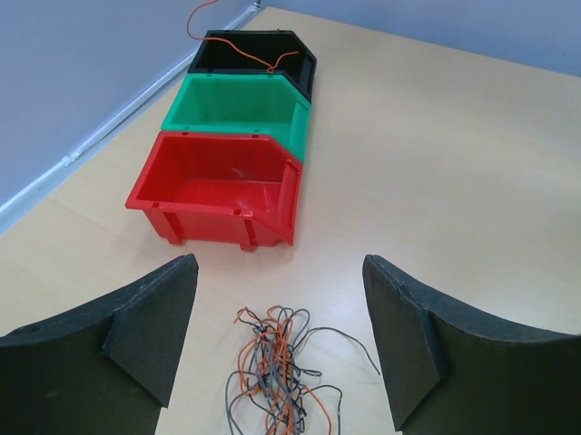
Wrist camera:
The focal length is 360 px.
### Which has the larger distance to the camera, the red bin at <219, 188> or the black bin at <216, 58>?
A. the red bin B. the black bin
B. the black bin

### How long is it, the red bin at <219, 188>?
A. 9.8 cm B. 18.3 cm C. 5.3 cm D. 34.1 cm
B. 18.3 cm

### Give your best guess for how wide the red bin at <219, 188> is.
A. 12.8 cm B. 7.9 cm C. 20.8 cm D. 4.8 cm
A. 12.8 cm

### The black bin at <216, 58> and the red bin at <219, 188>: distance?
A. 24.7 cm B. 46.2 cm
A. 24.7 cm

